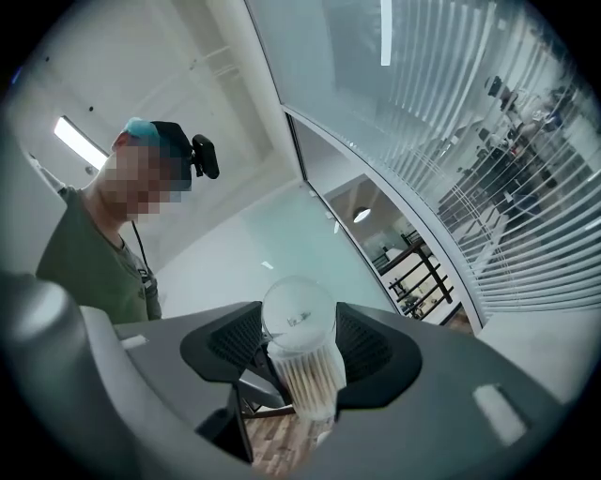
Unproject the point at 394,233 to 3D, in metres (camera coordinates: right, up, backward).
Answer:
(2.393, 0.035, -3.249)

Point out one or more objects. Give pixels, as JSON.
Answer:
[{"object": "packed swabs", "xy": [305, 375]}, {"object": "clear round lid", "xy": [299, 315]}]

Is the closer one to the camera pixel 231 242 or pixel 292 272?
pixel 292 272

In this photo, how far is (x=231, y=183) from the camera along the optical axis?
206.6 cm

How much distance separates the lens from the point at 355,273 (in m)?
1.27

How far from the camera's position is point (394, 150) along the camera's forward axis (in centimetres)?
37.0

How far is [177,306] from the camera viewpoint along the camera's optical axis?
4.759 ft

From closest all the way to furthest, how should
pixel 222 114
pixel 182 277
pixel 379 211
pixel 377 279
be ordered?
pixel 377 279
pixel 222 114
pixel 182 277
pixel 379 211

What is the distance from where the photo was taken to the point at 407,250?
1486 mm

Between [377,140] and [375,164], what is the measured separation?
10.0 centimetres

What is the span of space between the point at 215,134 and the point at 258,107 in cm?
70.3

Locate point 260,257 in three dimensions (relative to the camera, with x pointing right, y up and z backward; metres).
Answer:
(-0.447, -0.240, -1.489)

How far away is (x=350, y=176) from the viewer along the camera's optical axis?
1860 millimetres

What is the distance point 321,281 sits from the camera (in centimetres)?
128.4

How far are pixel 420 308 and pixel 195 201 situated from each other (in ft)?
11.82

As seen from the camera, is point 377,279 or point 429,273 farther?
point 429,273

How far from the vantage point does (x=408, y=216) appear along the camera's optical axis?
1.475 feet

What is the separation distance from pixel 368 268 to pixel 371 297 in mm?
275
